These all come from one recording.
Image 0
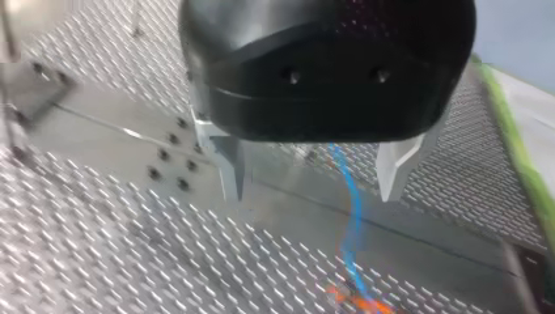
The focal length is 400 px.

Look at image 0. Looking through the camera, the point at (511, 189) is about 63 centimeters away.
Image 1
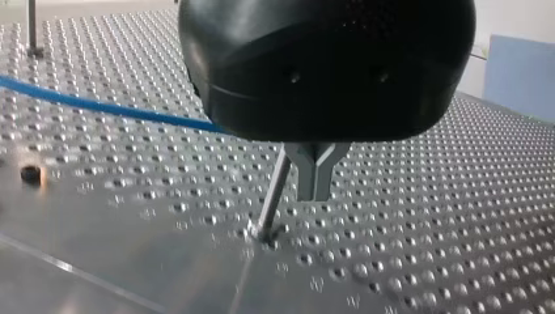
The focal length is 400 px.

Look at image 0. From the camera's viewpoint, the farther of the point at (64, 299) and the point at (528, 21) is the point at (528, 21).
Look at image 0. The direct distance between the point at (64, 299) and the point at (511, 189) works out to 63 centimeters.
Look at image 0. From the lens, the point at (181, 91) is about 53 centimeters away.
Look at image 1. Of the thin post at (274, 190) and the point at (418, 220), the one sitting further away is the point at (418, 220).
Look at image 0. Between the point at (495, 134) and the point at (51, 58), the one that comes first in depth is the point at (51, 58).
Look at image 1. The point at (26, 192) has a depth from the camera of 21 centimeters.
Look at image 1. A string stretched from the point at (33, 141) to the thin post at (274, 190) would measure 16 centimeters.
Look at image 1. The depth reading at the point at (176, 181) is 26 centimeters.
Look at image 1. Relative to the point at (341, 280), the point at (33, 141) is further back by 4 centimeters.
